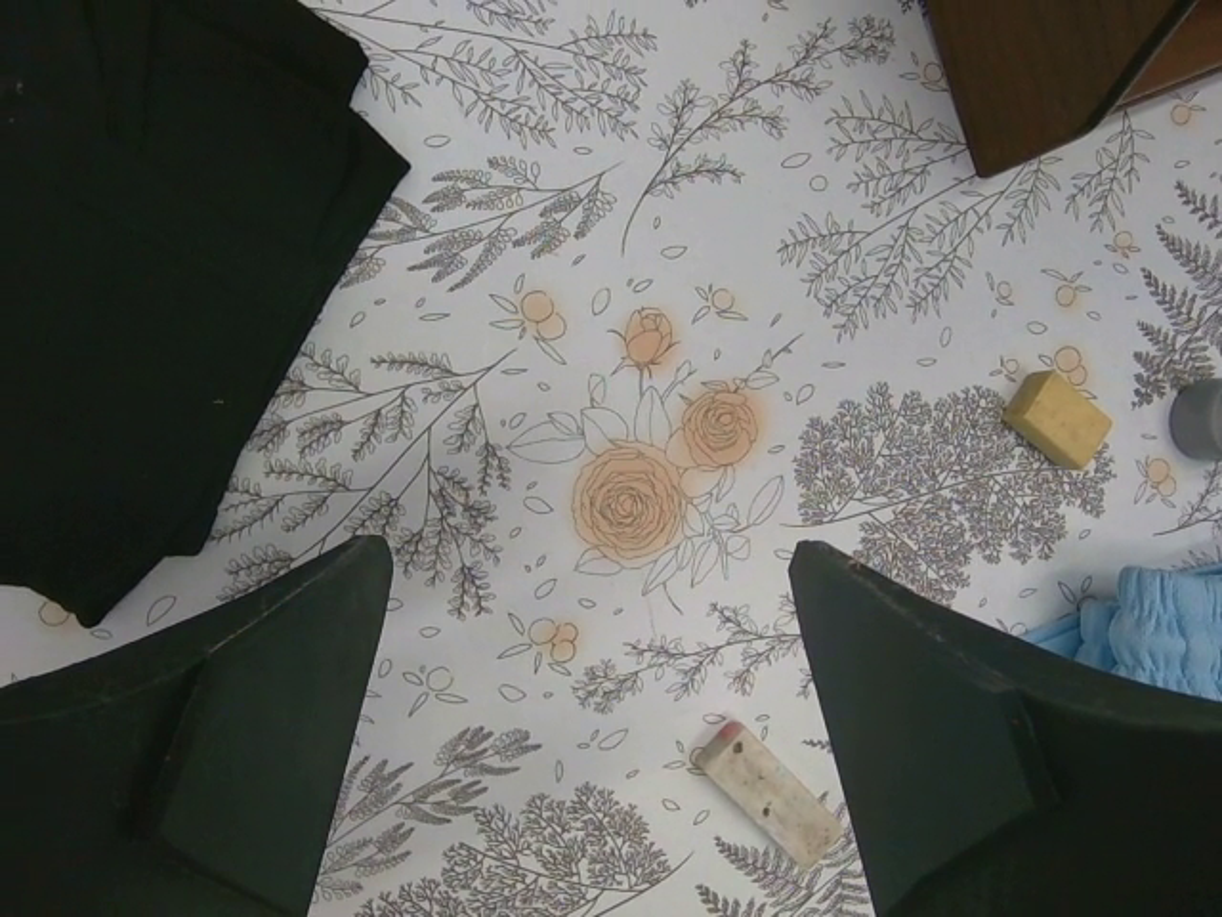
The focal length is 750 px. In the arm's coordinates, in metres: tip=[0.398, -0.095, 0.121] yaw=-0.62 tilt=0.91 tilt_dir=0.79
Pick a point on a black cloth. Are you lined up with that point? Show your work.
Black cloth: pixel (193, 176)
Spot straight below the gripper: (533, 525)
Gap right in the image ≈ -0.100 m
Gap up in the image ≈ 0.103 m
Image right, in the arm's axes = (cos(yaw), sin(yaw)) = (cos(-0.62), sin(-0.62)) = (0.814, -0.581)
Image up, in the arm's axes = (-sin(yaw), cos(yaw)) = (0.581, 0.814)
Move = gap right × image right + gap up × image up = -0.100 × (0.814, -0.581) + 0.103 × (0.581, 0.814) = (-0.022, 0.142) m
New position = tip + move = (0.398, -0.095) + (-0.022, 0.142) = (0.376, 0.047) m
Distance to move = √((-0.022)² + 0.142²) = 0.144 m
Lined up (within 0.02 m)? 0.144 ≥ 0.02, so no
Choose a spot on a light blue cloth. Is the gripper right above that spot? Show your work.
Light blue cloth: pixel (1156, 635)
Spot straight below the gripper: (533, 525)
Gap right in the image ≈ 0.204 m
Gap up in the image ≈ -0.036 m
Image right, in the arm's axes = (cos(yaw), sin(yaw)) = (cos(-0.62), sin(-0.62)) = (0.814, -0.581)
Image up, in the arm's axes = (-sin(yaw), cos(yaw)) = (0.581, 0.814)
Move = gap right × image right + gap up × image up = 0.204 × (0.814, -0.581) + (-0.036) × (0.581, 0.814) = (0.145, -0.148) m
New position = tip + move = (0.398, -0.095) + (0.145, -0.148) = (0.543, -0.243) m
Distance to move = √(0.145² + (-0.148)²) = 0.207 m
Lined up (within 0.02 m)? 0.207 ≥ 0.02, so no
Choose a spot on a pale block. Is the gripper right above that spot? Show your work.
Pale block: pixel (1051, 411)
Spot straight below the gripper: (533, 525)
Gap right in the image ≈ 0.185 m
Gap up in the image ≈ 0.040 m
Image right, in the arm's axes = (cos(yaw), sin(yaw)) = (cos(-0.62), sin(-0.62)) = (0.814, -0.581)
Image up, in the arm's axes = (-sin(yaw), cos(yaw)) = (0.581, 0.814)
Move = gap right × image right + gap up × image up = 0.185 × (0.814, -0.581) + 0.040 × (0.581, 0.814) = (0.174, -0.075) m
New position = tip + move = (0.398, -0.095) + (0.174, -0.075) = (0.572, -0.170) m
Distance to move = √(0.174² + (-0.075)²) = 0.189 m
Lined up (within 0.02 m)? 0.189 ≥ 0.02, so no
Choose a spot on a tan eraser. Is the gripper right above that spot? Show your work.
Tan eraser: pixel (736, 759)
Spot straight below the gripper: (533, 525)
Gap right in the image ≈ 0.067 m
Gap up in the image ≈ -0.079 m
Image right, in the arm's axes = (cos(yaw), sin(yaw)) = (cos(-0.62), sin(-0.62)) = (0.814, -0.581)
Image up, in the arm's axes = (-sin(yaw), cos(yaw)) = (0.581, 0.814)
Move = gap right × image right + gap up × image up = 0.067 × (0.814, -0.581) + (-0.079) × (0.581, 0.814) = (0.009, -0.103) m
New position = tip + move = (0.398, -0.095) + (0.009, -0.103) = (0.407, -0.198) m
Distance to move = √(0.009² + (-0.103)²) = 0.103 m
Lined up (within 0.02 m)? 0.103 ≥ 0.02, so no
